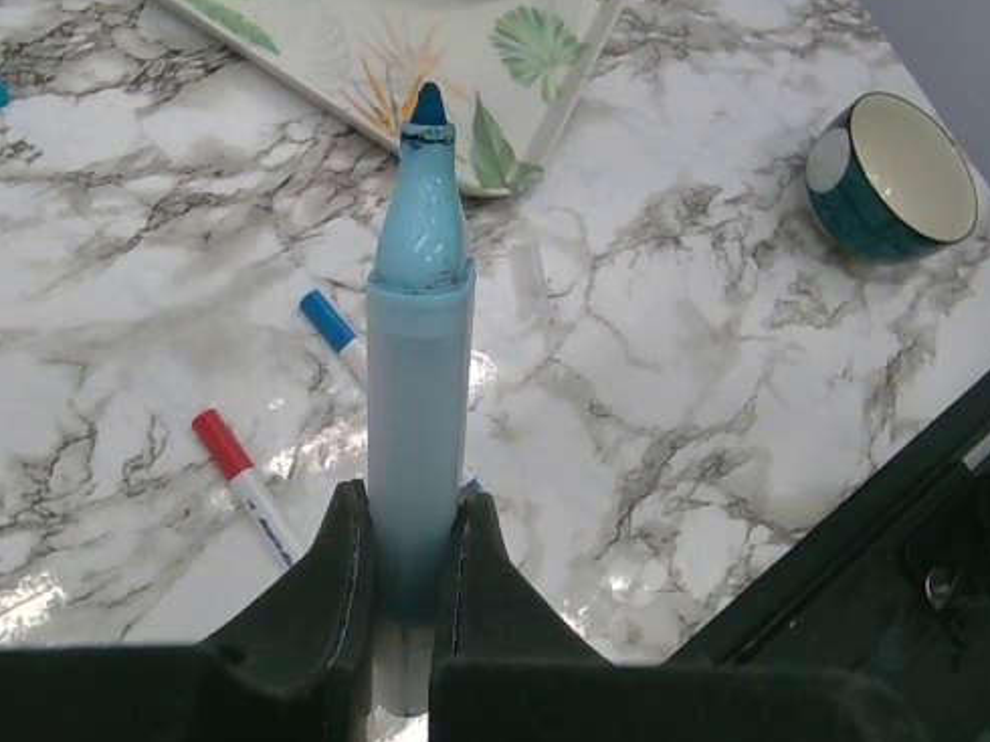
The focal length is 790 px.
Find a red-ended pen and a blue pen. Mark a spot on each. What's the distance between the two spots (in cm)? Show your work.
Red-ended pen: at (211, 427), depth ≈ 33.4 cm
Blue pen: at (421, 277), depth ≈ 10.2 cm
Difference in the image plane ≈ 10.2 cm
Depth difference = 33.4 - 10.2 = 23.2 cm
Straight-line distance = √(difference in the image plane² + depth difference²) = √(10.2² + 23.2²) = 25.3 cm
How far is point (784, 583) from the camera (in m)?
0.438
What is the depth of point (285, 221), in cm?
38.8
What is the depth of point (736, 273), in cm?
50.3
